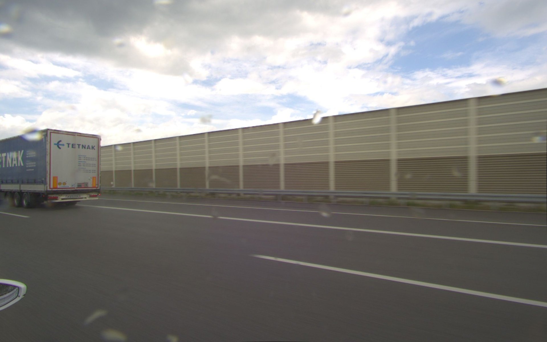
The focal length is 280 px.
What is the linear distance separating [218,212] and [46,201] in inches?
388

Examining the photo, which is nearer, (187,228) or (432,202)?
(187,228)

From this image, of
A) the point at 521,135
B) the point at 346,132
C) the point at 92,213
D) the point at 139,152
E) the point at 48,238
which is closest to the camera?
the point at 48,238

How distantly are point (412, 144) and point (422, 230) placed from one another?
10.2 meters

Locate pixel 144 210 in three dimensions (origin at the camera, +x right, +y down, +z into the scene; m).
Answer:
(-6.23, 1.60, 13.48)

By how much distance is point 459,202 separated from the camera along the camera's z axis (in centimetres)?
1548

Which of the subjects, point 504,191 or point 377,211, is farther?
point 504,191

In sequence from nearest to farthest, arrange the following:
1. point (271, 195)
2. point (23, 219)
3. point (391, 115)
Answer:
point (23, 219) → point (391, 115) → point (271, 195)

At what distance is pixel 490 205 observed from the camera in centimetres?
1461

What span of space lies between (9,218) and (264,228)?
10279 mm

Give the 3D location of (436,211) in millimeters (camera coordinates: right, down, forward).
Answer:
(7698, 1600, 13243)

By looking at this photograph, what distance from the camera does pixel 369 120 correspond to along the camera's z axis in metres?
18.1

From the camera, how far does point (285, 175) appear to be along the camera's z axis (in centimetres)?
2133

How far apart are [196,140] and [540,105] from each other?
24.2 meters

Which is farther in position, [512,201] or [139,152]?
[139,152]

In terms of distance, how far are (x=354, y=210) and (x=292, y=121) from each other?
954cm

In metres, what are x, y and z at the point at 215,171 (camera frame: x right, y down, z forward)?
(-5.27, -0.43, 25.24)

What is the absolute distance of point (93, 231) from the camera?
8.14 meters

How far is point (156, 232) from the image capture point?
804 centimetres

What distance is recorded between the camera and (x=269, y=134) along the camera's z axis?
22.3 meters

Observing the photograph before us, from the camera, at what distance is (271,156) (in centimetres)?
2220

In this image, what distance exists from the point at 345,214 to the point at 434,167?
7.63 m

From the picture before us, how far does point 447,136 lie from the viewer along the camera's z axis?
1587 cm
